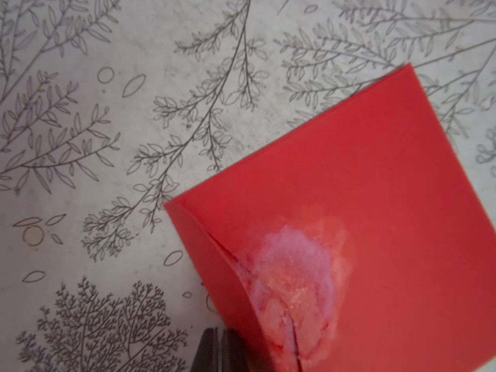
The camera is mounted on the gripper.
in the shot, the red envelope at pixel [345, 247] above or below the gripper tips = above
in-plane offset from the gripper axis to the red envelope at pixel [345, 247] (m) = 0.045 to the right, 0.024 up
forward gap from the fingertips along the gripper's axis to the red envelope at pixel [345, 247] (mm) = 18
